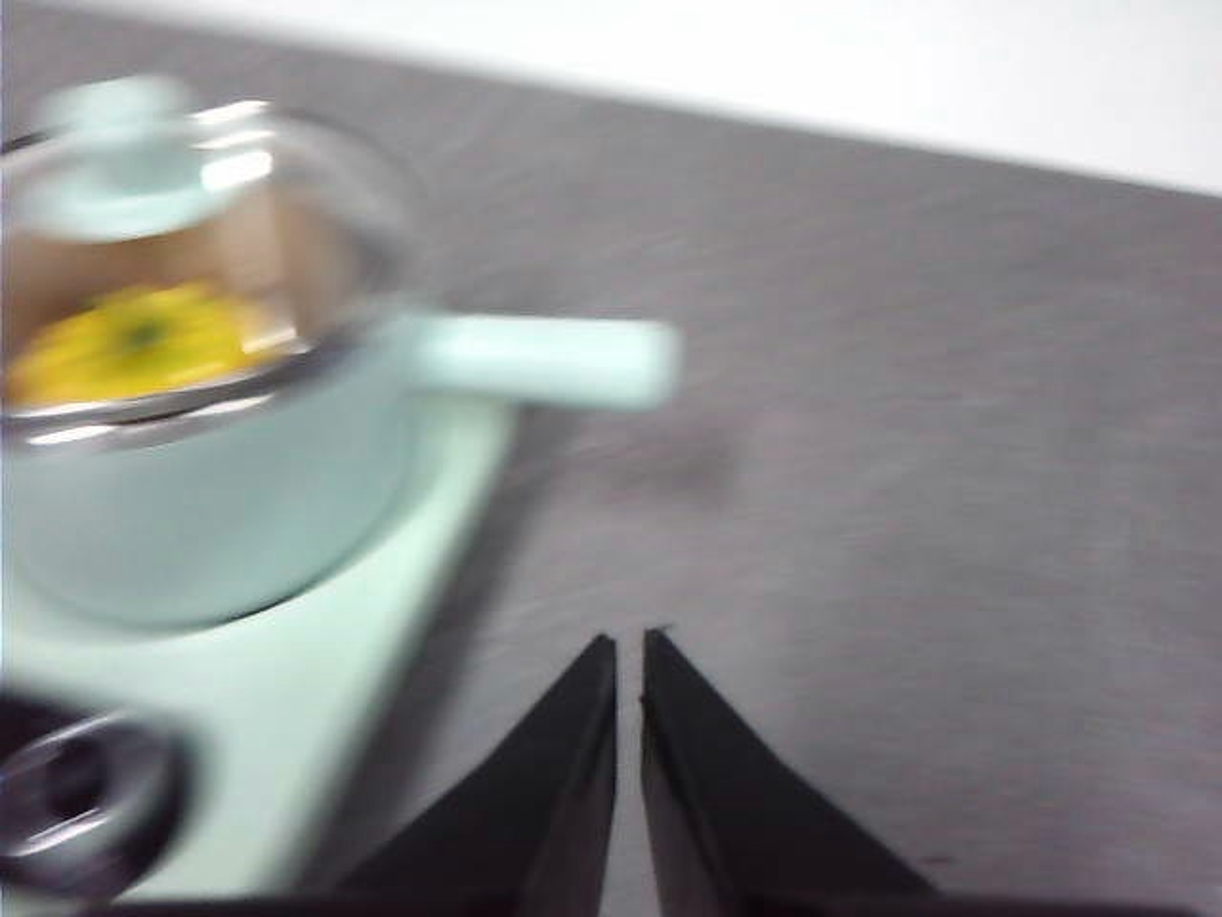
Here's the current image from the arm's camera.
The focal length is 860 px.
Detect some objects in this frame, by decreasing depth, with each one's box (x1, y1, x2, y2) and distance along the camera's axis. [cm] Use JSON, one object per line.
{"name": "yellow toy food", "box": [6, 283, 275, 407], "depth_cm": 28.5}
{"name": "light green toy stove", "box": [4, 397, 514, 898], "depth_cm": 25.5}
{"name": "light green toy pot", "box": [4, 78, 678, 629], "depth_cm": 24.1}

